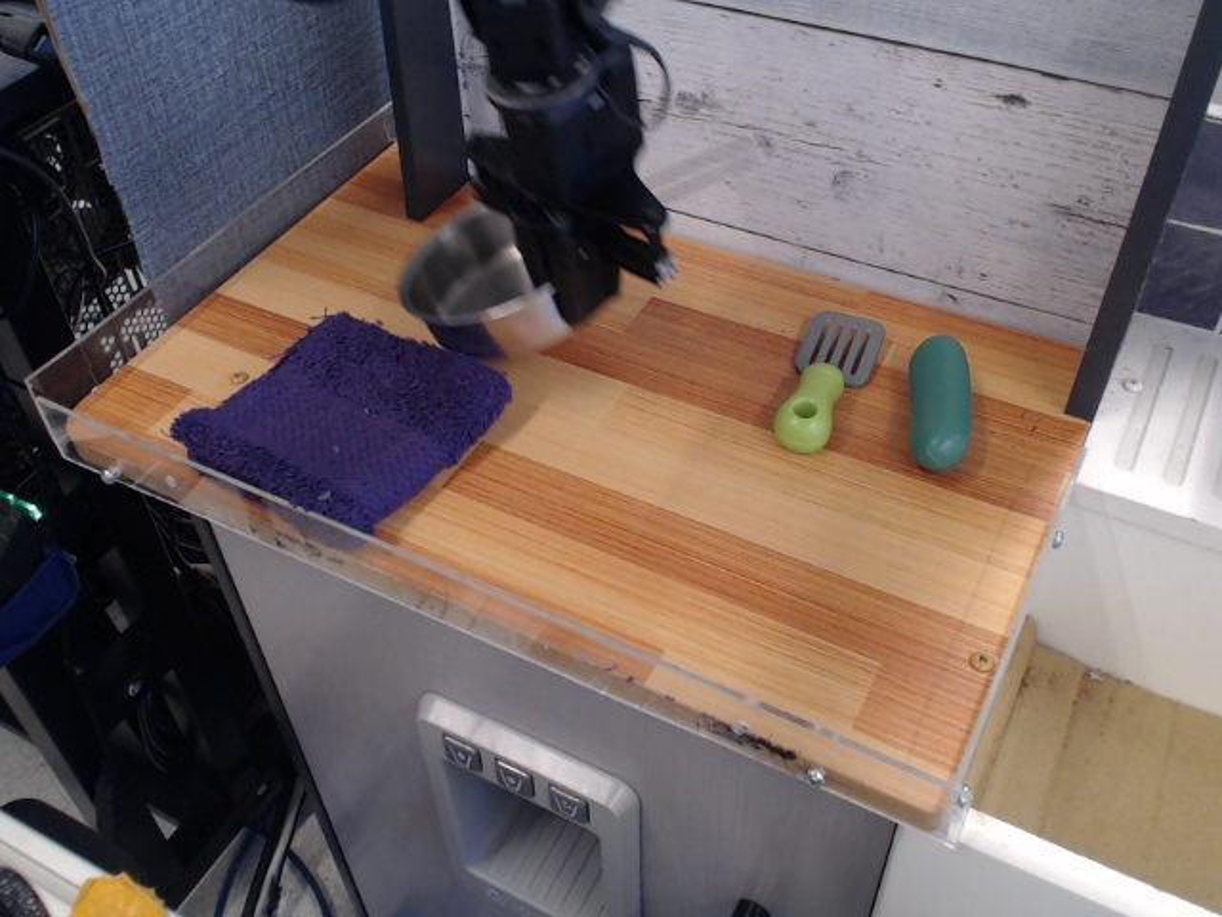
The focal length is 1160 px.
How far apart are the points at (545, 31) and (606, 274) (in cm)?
11.7
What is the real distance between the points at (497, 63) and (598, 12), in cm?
3.8
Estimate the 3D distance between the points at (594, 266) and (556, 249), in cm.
1.6
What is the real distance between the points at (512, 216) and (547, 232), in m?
0.016
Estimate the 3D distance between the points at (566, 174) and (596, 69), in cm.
3.8
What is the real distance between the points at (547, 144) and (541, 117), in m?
0.011
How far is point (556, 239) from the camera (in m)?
0.443
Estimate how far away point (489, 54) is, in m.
0.392
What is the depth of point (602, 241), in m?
0.441
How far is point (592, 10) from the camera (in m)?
0.385
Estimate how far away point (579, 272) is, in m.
0.448
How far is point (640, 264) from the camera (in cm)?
43.4
